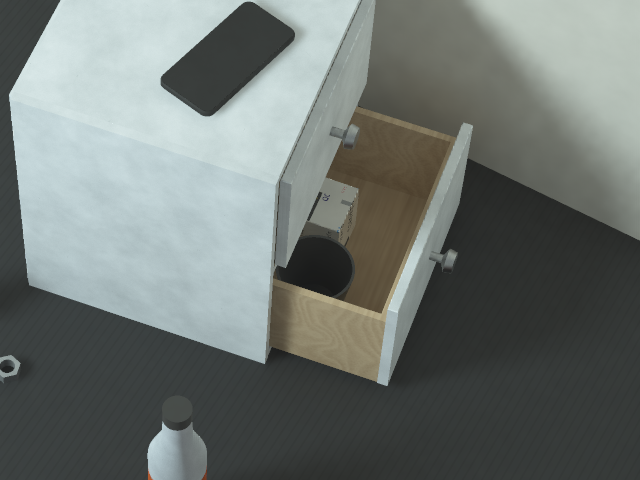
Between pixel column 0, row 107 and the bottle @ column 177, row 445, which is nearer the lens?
the bottle @ column 177, row 445
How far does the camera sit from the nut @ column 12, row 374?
2.53 m
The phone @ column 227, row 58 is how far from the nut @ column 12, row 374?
0.45 m
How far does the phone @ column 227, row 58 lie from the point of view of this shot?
2.35 m
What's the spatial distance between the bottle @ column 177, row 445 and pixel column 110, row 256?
0.29 m
